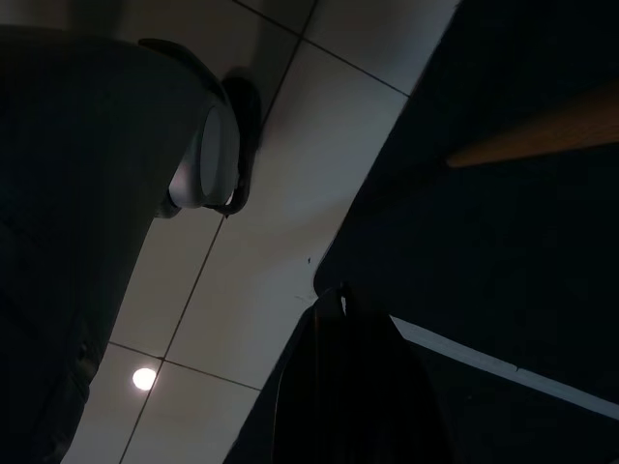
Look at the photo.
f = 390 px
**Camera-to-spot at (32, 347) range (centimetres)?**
8.6 cm

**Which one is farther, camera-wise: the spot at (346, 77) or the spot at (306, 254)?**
The spot at (306, 254)

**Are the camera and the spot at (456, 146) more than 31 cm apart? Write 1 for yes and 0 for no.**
1

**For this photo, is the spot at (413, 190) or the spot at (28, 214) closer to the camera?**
The spot at (28, 214)

